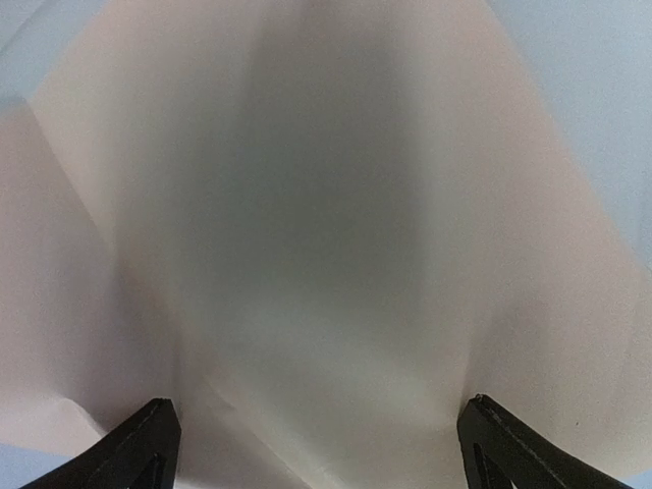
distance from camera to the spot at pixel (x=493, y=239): 103 millimetres
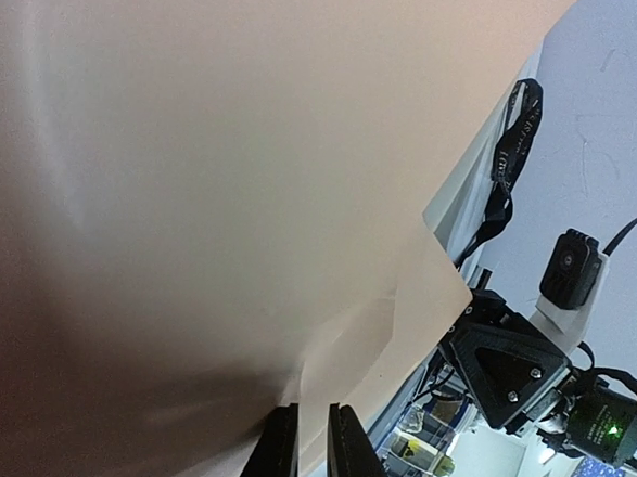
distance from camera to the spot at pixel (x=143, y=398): 62 millimetres
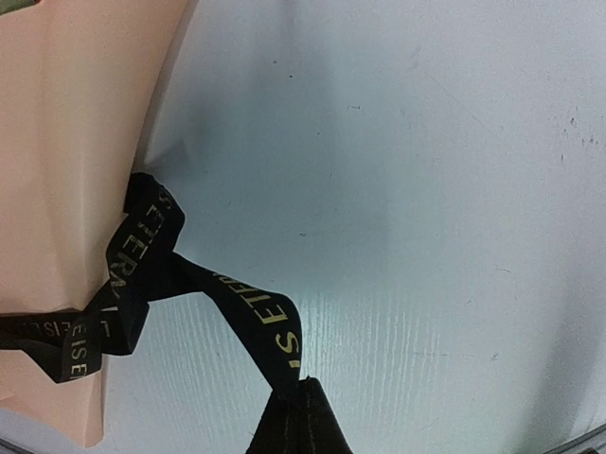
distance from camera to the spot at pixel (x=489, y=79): 172 millimetres
